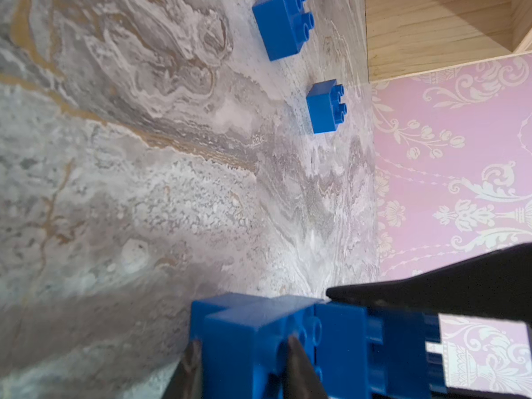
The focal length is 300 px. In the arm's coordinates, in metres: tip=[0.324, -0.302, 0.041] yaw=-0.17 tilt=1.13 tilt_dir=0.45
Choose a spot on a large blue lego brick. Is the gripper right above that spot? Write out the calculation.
Large blue lego brick: at (245, 333)
Going straight down, the gripper lands at: (174, 333)
Offset right in the picture ≈ -0.009 m, ignoring height (the point only appears right of the landing spot because of the viewpoint)
Offset up in the picture ≈ 0.010 m
Picture right, in the arm's axes = (cos(yaw), sin(yaw)) = (cos(-0.17), sin(-0.17)) = (0.986, -0.169)
Picture up, in the arm's axes = (-sin(yaw), cos(yaw)) = (0.169, 0.986)
Move = offset right * picture right + offset up * picture up = -0.009 * (0.986, -0.169) + 0.010 * (0.169, 0.986) = (-0.007, 0.011) m
New position = tip + move = (0.324, -0.302) + (-0.007, 0.011) = (0.317, -0.291) m
Distance to move = sqrt((-0.007)^2 + 0.011^2) = 0.013 m
Lined up (within 0.02 m)? 0.013 < 0.02, so yes
